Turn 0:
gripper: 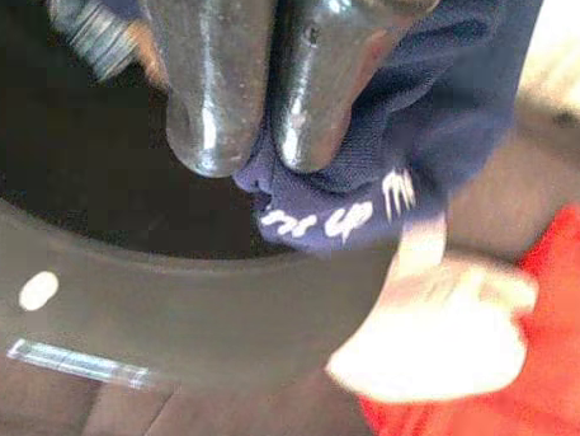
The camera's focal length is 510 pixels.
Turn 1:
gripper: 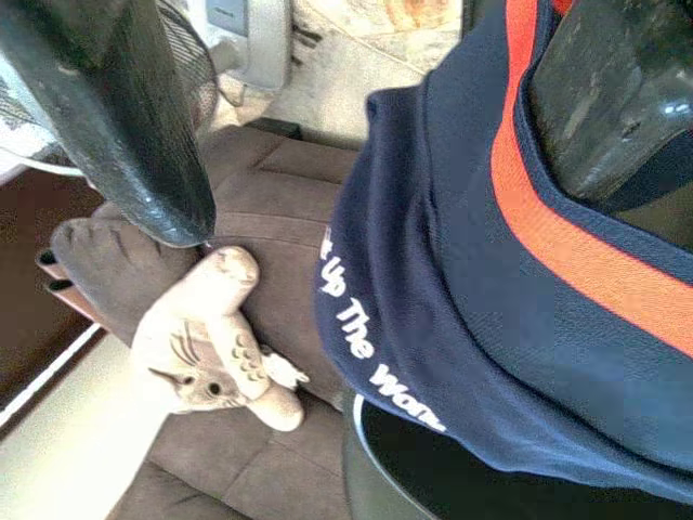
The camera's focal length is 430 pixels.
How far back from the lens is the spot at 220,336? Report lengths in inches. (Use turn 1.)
The spot at 220,336 sits about 29.5 inches away.
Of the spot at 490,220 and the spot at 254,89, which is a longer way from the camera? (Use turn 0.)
The spot at 490,220 is the more distant one.
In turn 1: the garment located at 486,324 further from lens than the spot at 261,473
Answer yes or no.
no
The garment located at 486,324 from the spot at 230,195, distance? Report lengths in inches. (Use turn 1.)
approx 27.6 inches
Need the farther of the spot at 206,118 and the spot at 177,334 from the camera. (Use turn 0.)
The spot at 177,334, I'd say.
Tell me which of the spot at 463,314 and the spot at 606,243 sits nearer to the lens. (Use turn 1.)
That's the spot at 606,243.
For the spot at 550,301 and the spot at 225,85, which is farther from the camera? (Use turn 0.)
The spot at 550,301, by depth.
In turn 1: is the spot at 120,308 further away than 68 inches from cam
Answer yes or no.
no
